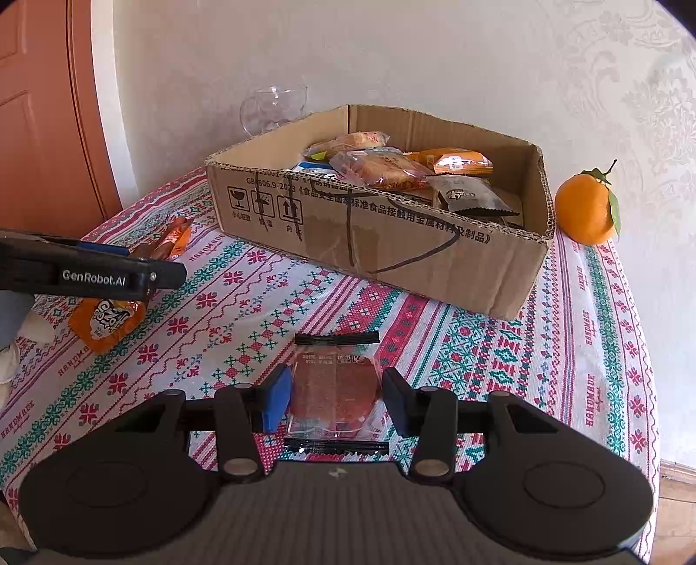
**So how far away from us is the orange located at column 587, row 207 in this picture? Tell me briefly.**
Somewhere near 26.2 cm.

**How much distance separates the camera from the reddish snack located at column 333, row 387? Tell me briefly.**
It's 14.4 cm away.

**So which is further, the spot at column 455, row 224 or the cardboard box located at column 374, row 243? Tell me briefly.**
Farther: the cardboard box located at column 374, row 243

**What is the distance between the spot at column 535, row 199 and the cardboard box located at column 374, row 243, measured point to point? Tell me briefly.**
That's roughly 15.6 cm.

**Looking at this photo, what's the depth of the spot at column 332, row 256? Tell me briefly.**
22.3 cm.

